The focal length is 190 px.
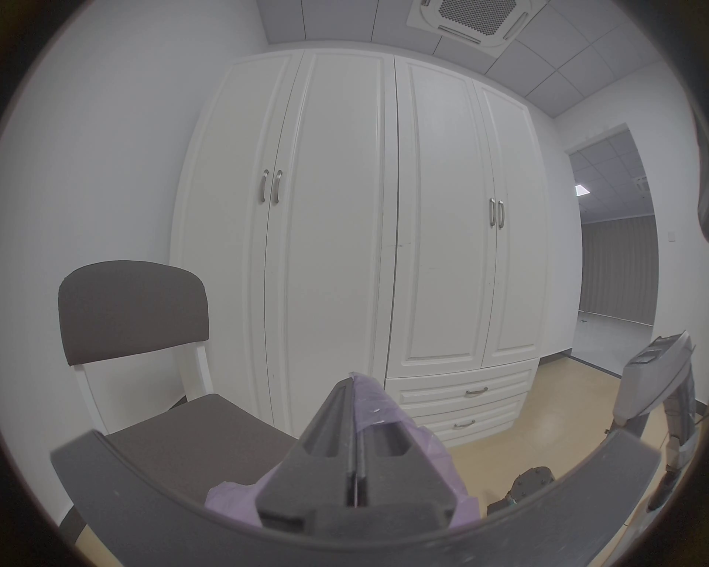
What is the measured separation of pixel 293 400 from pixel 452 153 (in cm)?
105.5

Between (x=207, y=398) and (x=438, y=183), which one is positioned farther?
(x=438, y=183)

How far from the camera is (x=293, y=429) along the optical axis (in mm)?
604

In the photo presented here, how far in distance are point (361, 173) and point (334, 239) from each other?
0.748 ft

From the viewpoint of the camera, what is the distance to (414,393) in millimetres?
616

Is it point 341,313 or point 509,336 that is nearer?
point 341,313

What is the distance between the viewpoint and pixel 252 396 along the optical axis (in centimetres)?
58.2

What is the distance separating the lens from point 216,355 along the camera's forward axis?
1.840 feet

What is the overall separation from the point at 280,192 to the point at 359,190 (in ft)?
0.801

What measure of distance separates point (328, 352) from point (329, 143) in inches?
26.65

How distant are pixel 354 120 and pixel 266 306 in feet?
2.250

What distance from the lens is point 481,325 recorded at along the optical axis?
0.621m

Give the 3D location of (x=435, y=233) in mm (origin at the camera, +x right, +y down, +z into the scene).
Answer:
(266, -165, 580)

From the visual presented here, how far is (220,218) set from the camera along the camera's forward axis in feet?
1.733

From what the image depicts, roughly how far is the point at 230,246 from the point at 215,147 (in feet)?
1.297

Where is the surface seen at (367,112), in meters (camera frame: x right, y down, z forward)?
(0.047, -0.606, 0.530)

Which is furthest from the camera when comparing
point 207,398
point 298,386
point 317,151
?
point 298,386

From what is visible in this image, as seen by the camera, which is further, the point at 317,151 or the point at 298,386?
the point at 298,386

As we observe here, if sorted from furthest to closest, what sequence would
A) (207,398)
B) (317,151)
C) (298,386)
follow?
(298,386) → (317,151) → (207,398)

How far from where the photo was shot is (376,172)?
1.809ft

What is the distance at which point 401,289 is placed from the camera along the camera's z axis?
1.923 ft

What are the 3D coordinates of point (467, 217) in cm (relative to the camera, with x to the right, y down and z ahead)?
(39.4, -23.1, 58.4)

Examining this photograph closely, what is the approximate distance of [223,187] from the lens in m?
0.520
